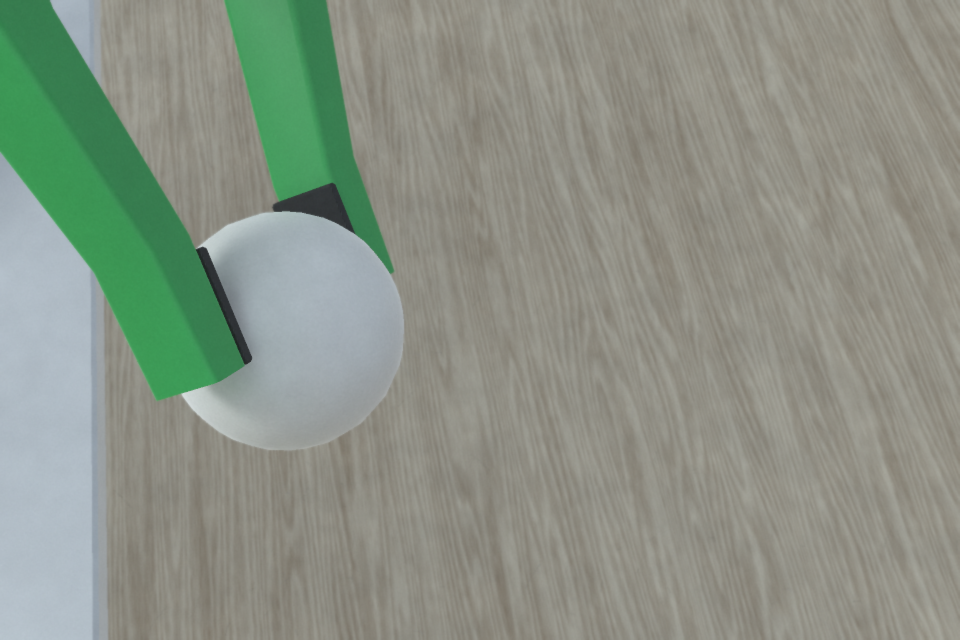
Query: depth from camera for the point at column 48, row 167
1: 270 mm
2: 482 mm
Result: 1: 270 mm
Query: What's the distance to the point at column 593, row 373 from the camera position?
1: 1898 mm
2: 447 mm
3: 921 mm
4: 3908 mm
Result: 1: 1898 mm
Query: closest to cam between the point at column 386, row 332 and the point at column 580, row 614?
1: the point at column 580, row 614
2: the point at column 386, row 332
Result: 2: the point at column 386, row 332
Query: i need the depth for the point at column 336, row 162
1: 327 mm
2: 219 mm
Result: 1: 327 mm
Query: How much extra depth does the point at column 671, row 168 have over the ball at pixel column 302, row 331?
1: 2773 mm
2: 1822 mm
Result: 2: 1822 mm
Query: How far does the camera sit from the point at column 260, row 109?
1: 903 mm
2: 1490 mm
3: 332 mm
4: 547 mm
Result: 3: 332 mm
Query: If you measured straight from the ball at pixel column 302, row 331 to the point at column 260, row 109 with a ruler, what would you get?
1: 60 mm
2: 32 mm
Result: 1: 60 mm
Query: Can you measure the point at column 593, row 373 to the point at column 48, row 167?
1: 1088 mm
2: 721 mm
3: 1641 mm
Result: 3: 1641 mm
